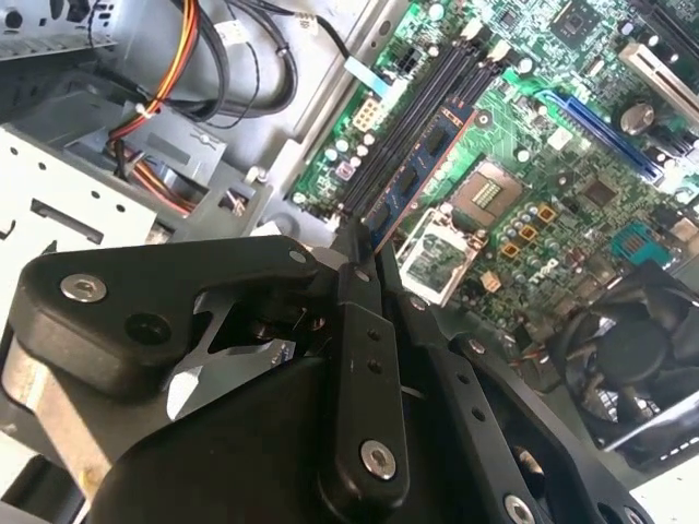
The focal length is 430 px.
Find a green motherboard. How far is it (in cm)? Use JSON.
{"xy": [571, 171], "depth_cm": 30.1}
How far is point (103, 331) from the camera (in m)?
0.064
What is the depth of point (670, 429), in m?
0.230
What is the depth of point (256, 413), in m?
0.069
